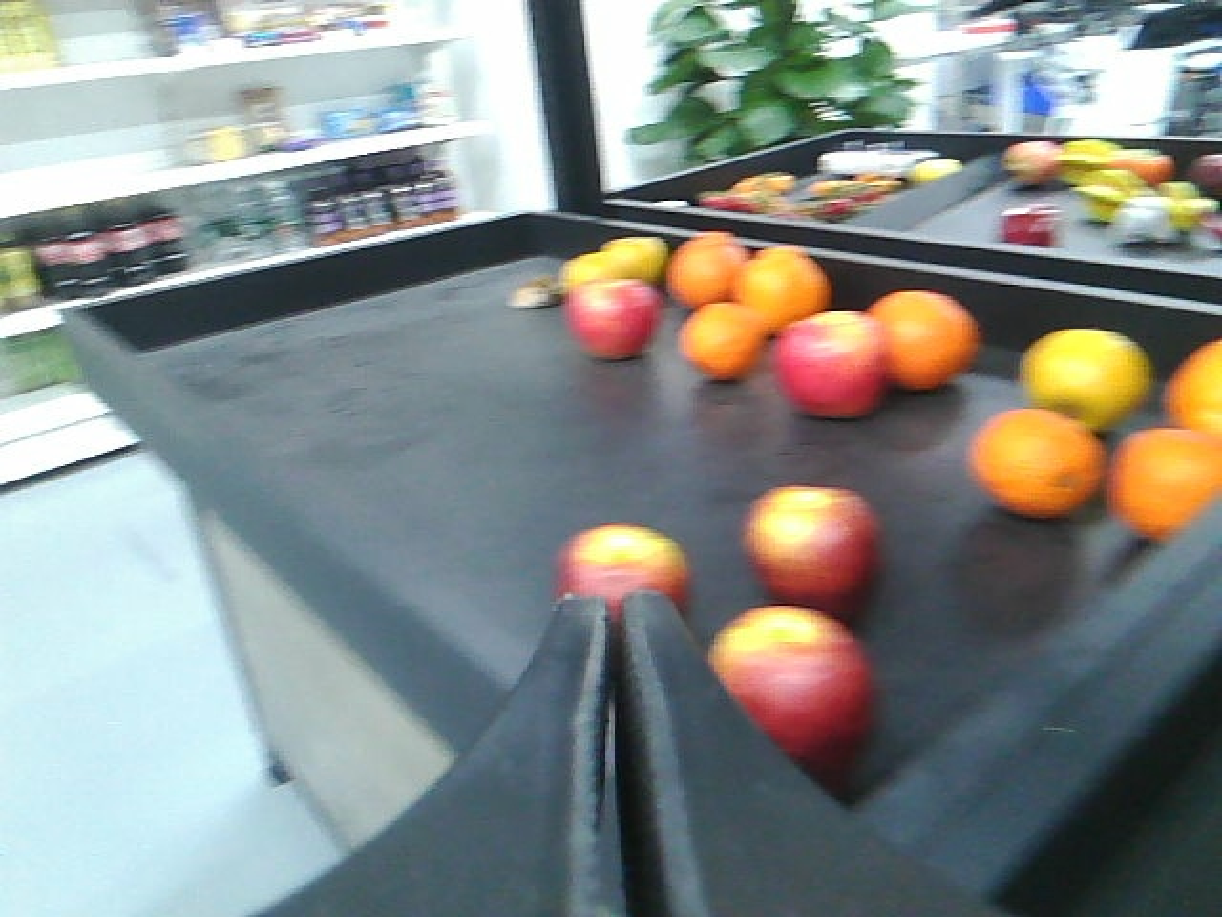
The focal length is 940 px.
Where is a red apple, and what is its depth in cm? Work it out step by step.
Location: (791, 663)
Edges: (741, 616), (866, 742)
Apparent size = √((866 - 741)² + (742 - 616)²) = 177 px
Physical size ≈ 7.7 cm
Distance from the camera = focal length · physical size / apparent size = 940 · 7.7 / 177 = 40.9 cm
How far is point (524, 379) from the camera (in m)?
1.007
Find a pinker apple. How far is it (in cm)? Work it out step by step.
Location: (613, 316)
Edges: (566, 319), (661, 319)
Apparent size = 661 - 566 = 95 px
Physical size ≈ 10.5 cm
Distance from the camera = focal length · physical size / apparent size = 940 · 10.5 / 95 = 103.9 cm
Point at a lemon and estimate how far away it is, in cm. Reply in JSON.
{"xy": [1089, 373], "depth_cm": 73.0}
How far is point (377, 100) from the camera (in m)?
3.248
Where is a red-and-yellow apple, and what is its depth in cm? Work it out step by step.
Location: (808, 535)
Edges: (745, 525), (878, 563)
Apparent size = √((878 - 745)² + (563 - 525)²) = 138 px
Physical size ≈ 7.7 cm
Distance from the camera = focal length · physical size / apparent size = 940 · 7.7 / 138 = 52.4 cm
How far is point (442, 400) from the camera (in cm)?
96.7
